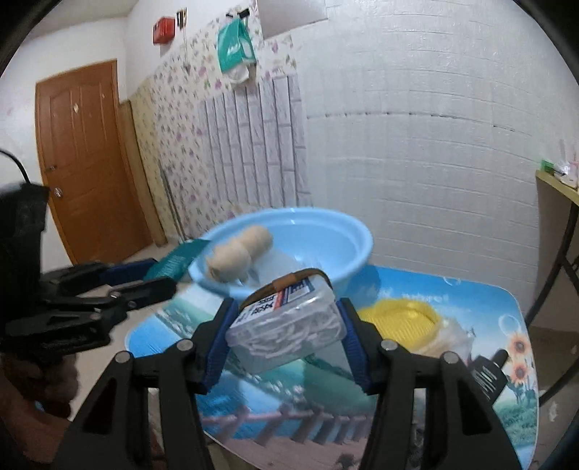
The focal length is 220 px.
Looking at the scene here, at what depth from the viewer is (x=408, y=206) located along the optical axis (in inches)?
27.19

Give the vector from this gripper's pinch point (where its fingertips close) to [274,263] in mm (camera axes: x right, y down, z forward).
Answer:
(-18, -10, 167)

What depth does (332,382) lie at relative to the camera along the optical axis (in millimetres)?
199

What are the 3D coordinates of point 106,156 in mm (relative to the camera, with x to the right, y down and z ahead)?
(-1616, -783, 1367)

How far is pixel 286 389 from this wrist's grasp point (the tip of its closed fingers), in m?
0.134

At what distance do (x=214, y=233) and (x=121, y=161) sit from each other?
1971mm

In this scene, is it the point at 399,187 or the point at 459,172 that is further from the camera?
the point at 399,187

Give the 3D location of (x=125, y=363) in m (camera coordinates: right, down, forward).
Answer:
(-0.060, 0.044, 0.056)

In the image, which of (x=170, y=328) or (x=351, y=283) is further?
(x=351, y=283)

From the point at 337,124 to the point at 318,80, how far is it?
0.189 metres

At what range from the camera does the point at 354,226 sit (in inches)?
12.85

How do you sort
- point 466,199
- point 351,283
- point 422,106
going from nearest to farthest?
point 351,283
point 422,106
point 466,199

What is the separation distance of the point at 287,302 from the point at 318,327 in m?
0.019

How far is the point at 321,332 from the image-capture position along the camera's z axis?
8.6cm

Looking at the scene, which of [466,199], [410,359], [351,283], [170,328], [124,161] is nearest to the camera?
[410,359]

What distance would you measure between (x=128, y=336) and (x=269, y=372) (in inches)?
9.66

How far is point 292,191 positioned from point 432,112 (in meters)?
0.650

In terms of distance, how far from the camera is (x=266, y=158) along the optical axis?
0.929 m

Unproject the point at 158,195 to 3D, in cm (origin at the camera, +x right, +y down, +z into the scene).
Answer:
(-113.2, -42.7, 167.9)

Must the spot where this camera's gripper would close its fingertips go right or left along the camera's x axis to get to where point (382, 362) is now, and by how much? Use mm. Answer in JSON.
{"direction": "right", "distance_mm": 33}

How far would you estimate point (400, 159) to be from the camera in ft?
2.075

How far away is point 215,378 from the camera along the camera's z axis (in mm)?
71

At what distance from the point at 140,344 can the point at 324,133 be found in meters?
0.815

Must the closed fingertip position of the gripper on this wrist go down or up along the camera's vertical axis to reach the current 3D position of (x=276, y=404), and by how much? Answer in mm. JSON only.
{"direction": "down", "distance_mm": 125}

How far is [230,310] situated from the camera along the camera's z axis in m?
0.103

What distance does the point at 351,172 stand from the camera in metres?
0.753

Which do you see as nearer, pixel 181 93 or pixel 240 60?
pixel 240 60
